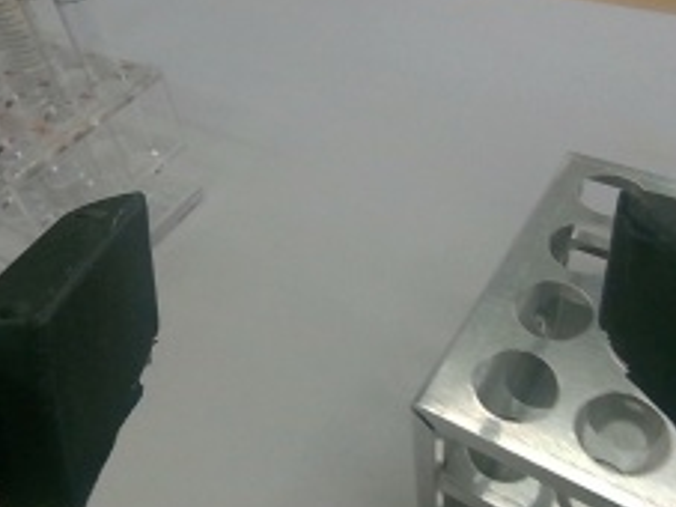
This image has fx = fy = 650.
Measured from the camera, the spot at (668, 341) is 9 cm away.
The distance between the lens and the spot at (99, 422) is 8 cm.
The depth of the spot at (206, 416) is 23 cm.
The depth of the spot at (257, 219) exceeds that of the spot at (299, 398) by 7 cm.
